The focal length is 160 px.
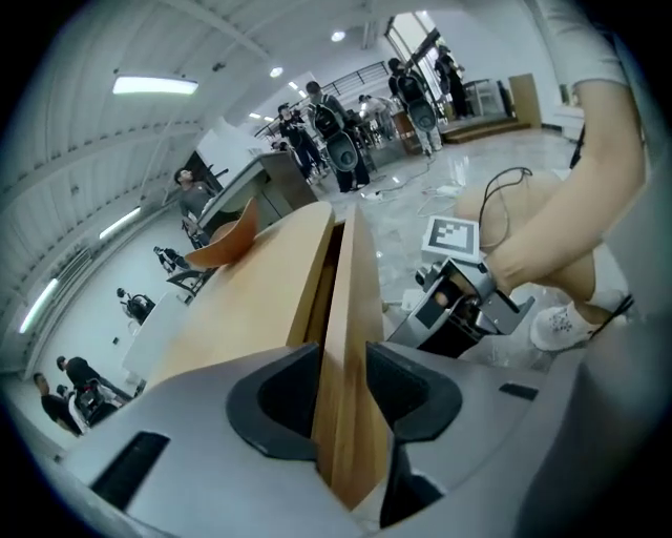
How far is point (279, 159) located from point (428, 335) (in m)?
1.14

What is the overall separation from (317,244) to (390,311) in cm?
48.8

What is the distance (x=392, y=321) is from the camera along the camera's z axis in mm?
543

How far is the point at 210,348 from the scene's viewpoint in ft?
0.45

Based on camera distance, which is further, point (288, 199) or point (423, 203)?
point (423, 203)

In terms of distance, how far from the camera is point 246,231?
324 millimetres

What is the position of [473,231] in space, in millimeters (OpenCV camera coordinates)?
(151, -40, 146)

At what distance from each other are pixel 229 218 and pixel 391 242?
4.204 feet

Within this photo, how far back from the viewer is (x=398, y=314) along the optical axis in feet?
1.79

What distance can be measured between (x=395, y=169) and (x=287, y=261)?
250.5cm

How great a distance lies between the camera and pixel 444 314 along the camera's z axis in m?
0.14

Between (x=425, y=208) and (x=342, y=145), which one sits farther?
(x=342, y=145)

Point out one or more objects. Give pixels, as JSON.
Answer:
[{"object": "panel", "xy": [351, 294]}]

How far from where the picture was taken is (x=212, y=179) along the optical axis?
760 millimetres

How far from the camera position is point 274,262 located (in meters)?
0.21

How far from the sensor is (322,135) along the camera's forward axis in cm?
149.5

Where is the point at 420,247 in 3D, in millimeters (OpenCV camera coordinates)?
(403, -97, 738)

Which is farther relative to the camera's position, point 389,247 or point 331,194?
point 331,194
